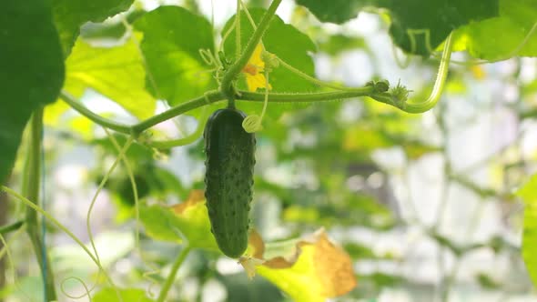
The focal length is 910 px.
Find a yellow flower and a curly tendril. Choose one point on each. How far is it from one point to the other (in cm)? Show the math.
Yellow flower: pixel (256, 71), depth ≈ 60.8 cm
Curly tendril: pixel (255, 118), depth ≈ 61.1 cm
Gap in the image plane ≈ 3.2 cm
Depth gap = 61.1 − 60.8 = 0.3 cm
Distance = √(gap in the image plane² + depth gap²) = √(3.2² + 0.3²) = 3.2 cm
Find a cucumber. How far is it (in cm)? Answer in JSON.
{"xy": [229, 179], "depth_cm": 62.3}
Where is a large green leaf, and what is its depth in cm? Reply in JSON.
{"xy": [176, 53], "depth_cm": 77.1}
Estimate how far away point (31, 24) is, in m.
0.52
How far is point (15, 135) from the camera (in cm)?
51.3
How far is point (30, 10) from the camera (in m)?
0.52
